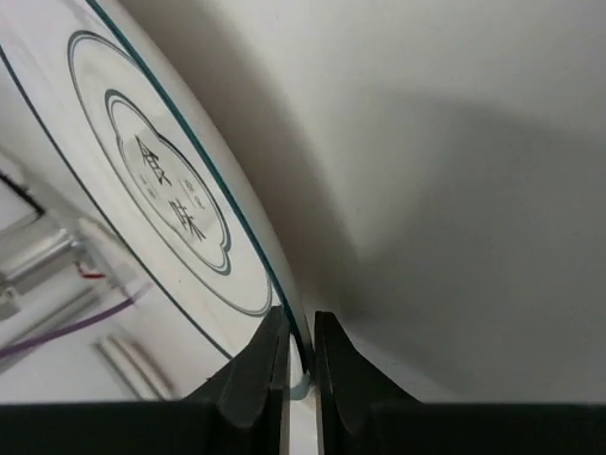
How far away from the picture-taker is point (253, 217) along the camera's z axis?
0.119 metres

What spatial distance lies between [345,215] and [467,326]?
0.117ft

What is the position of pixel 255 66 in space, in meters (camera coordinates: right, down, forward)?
(-0.010, -0.034, 0.101)

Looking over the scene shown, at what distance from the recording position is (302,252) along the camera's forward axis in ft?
0.446

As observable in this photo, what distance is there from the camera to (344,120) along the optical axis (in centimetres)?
8.9

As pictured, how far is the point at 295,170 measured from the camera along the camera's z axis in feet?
0.371

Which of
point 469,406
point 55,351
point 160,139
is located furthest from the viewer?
point 55,351

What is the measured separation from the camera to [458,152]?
74mm

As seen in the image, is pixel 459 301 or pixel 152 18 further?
pixel 152 18

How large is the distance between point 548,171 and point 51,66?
21.0 cm

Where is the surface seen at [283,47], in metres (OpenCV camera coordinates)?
(-0.004, -0.034, 0.090)

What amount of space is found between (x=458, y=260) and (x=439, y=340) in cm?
2.9

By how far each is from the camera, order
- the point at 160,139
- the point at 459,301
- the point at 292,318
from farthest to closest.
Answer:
the point at 160,139, the point at 292,318, the point at 459,301

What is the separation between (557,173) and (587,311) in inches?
0.98

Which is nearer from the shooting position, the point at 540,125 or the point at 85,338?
the point at 540,125

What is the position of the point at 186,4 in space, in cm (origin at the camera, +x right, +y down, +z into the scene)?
(-2.7, -5.1, 11.1)

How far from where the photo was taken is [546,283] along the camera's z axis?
7.6 cm

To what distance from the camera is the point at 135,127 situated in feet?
0.571

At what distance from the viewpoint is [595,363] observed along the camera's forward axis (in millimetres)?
78

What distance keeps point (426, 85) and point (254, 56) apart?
0.043m

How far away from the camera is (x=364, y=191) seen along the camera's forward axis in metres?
0.097

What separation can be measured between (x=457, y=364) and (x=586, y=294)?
1.76 inches

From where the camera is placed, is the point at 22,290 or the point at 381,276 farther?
the point at 22,290
